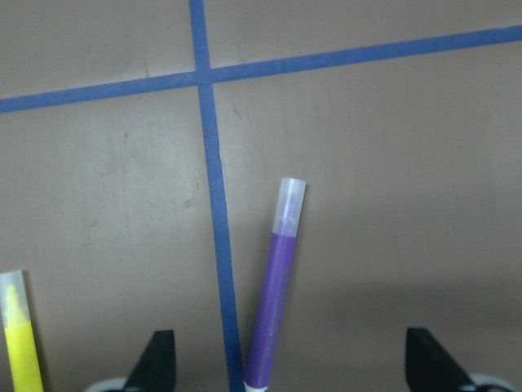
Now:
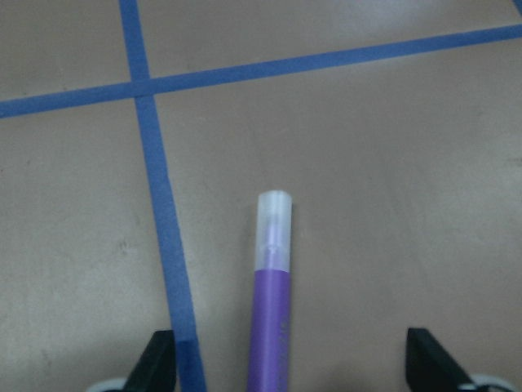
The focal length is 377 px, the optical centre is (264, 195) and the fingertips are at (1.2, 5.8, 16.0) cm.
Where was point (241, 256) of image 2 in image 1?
[265, 218]
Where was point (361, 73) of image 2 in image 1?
[389, 69]
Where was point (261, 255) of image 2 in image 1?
[277, 223]
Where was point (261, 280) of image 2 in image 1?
[274, 241]
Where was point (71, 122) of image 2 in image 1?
[153, 105]
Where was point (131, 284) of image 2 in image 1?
[192, 230]
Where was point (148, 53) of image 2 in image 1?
[209, 45]
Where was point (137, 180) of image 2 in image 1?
[198, 155]
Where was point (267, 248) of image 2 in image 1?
[281, 220]
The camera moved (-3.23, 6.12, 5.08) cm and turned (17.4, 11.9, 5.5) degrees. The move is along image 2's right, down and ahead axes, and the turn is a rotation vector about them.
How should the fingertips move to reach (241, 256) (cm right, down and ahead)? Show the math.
In image 1: (265, 218)
Lens distortion: small
Without the rotation = (265, 218) rotated by (-17.4, -11.9, -5.5) degrees = (191, 345)
Shift in y = 345 - 256 = 89 px
Pixels from centre = 345 - 195 = 150 px
Depth = (focal length * move down - pixels from centre * move ahead) / shift = (377 * 6.12 - 150 * 5.08) / 89 = (2307.24 - 762) / 89 = 1545.24 / 89 = 17.4 cm
Right of the camera = (x - centre x) * depth / focal length = (241 - 264) * 17.4 / 377 = -1.1 cm
Down from the camera = (y - centre y) * depth / focal length = (256 - 195) * 17.4 / 377 = 2.8 cm
From the fingertips = (right, down, depth) - fingertips = (-1.1, 2.8, 17.4) - (1.2, 5.8, 16.0) = (-2.3, -3.0, 1.4) cm
Would closing now pinch that exact spot? no
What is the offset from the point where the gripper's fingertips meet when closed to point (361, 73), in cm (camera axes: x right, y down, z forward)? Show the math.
In image 1: (389, 69)
Lens distortion: small
Without the rotation = (389, 69) rotated by (-17.4, -11.9, -5.5) degrees = (296, 184)
Shift in y = 184 - 73 = 111 px
Pixels from centre = 184 - 195 = -11 px
Depth = (focal length * move down - pixels from centre * move ahead) / shift = (377 * 6.12 - (-11) * 5.08) / 111 = (2307.24 - (-55.88)) / 111 = 2363.12 / 111 = 21.3 cm
Right of the camera = (x - centre x) * depth / focal length = (361 - 264) * 21.3 / 377 = 5.5 cm
Down from the camera = (y - centre y) * depth / focal length = (73 - 195) * 21.3 / 377 = -6.9 cm
From the fingertips = (right, down, depth) - fingertips = (5.5, -6.9, 21.3) - (1.2, 5.8, 16.0) = (4.3, -12.7, 5.3) cm
Would closing now pinch that exact spot? no
